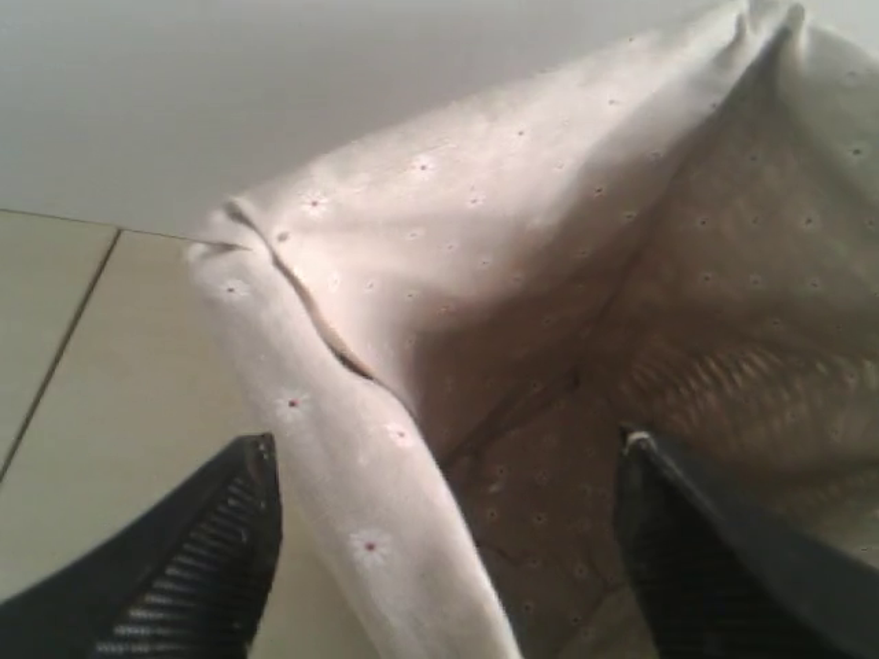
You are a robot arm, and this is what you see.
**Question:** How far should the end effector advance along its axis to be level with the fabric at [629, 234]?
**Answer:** Something like 12.4 inches.

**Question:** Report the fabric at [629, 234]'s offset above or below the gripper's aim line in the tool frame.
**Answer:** Shift 1.6 inches down.

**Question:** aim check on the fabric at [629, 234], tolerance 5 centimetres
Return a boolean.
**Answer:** false

